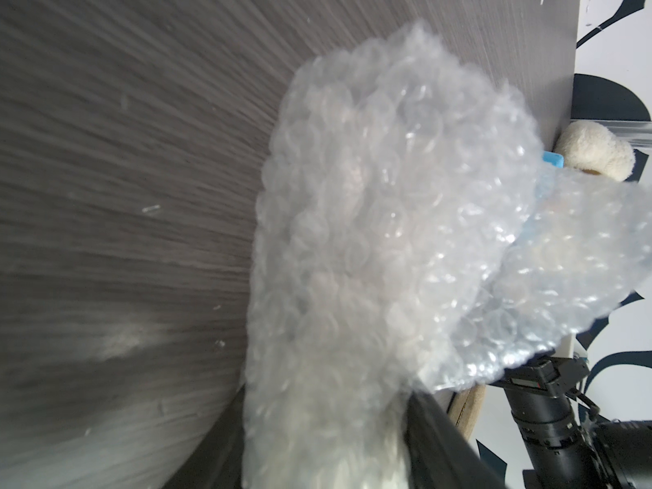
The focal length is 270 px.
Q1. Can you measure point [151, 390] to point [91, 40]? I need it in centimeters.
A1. 8.7 cm

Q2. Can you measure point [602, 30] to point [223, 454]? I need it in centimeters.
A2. 61.9 cm

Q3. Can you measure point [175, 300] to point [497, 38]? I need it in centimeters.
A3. 22.8 cm

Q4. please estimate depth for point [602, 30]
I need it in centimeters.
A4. 38.2 cm

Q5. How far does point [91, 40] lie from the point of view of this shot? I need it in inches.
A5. 2.1 in

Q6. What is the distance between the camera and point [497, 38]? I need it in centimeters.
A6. 17.3 cm

